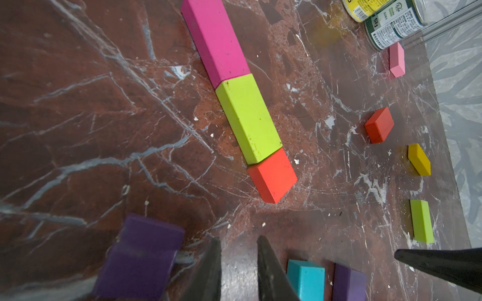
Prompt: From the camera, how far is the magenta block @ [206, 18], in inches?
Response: 4.7 inches

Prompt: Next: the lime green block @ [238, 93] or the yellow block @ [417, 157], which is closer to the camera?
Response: the lime green block

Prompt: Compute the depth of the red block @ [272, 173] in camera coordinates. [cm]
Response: 12.6 centimeters

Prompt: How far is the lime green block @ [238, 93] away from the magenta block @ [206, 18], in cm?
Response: 5.3 centimeters

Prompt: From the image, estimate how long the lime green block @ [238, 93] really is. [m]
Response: 0.059 meters

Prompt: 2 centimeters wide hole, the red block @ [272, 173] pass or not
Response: no

